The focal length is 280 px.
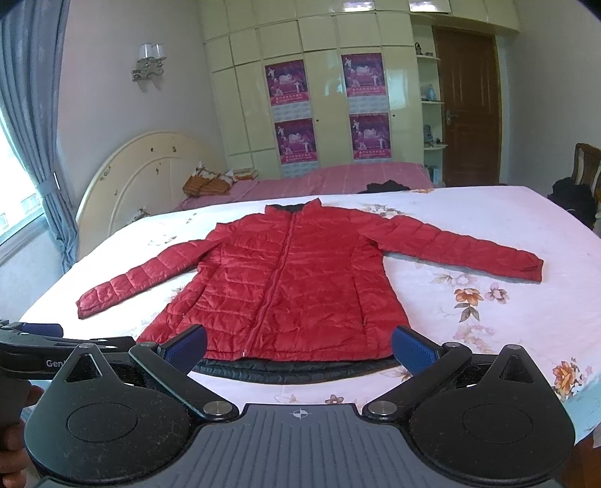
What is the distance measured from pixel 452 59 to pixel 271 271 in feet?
11.20

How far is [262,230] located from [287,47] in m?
2.40

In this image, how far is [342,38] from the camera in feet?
6.66

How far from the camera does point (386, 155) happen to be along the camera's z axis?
2634mm

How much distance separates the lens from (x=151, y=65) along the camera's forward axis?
143.1 cm

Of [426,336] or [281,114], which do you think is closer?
[426,336]

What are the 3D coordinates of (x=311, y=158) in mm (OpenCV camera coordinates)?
(106, -1039, 2764)

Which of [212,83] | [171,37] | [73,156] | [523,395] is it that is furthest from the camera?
[212,83]

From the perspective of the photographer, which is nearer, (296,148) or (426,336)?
(426,336)

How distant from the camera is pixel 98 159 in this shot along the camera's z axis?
4.169ft

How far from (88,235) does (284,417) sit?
1589mm

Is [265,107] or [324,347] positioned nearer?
[324,347]

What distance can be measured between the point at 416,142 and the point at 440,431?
2974 millimetres

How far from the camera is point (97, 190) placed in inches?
48.29

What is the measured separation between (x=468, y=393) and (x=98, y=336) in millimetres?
667

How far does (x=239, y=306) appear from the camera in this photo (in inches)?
20.01

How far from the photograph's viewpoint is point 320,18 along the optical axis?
1.94 meters

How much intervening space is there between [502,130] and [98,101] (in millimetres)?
4095

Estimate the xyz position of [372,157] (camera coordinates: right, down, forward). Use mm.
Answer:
(714, -1034, 2665)

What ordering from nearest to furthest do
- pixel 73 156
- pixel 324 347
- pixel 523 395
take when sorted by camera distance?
pixel 523 395 → pixel 324 347 → pixel 73 156

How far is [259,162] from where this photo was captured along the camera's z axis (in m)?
2.86

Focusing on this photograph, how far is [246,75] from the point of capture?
2360mm

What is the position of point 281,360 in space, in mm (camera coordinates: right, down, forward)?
(-30, 146, 389)
